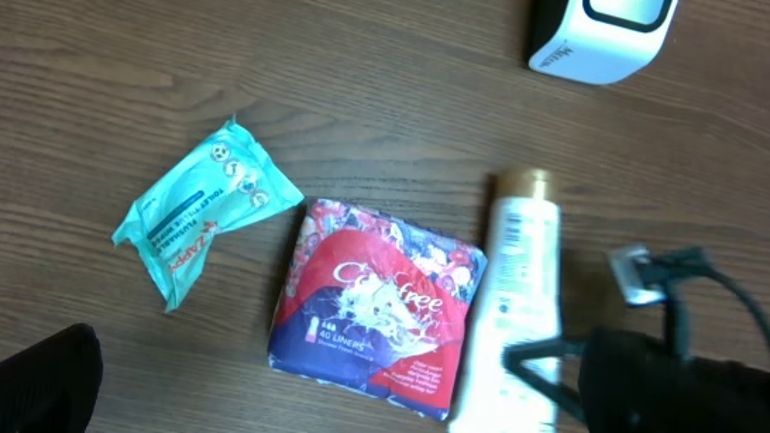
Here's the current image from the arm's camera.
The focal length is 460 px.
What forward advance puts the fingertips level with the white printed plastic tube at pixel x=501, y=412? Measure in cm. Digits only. 15.5
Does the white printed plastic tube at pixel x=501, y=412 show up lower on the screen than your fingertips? yes
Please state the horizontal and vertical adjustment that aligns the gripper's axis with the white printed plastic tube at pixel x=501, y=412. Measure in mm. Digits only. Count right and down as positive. 124, 218
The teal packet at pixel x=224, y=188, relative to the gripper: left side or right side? left
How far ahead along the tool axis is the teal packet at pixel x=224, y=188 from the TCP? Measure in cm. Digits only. 22.6
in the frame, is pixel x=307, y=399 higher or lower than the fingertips lower
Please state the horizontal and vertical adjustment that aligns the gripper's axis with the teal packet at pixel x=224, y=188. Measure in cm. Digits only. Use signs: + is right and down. -7.6, 7.2
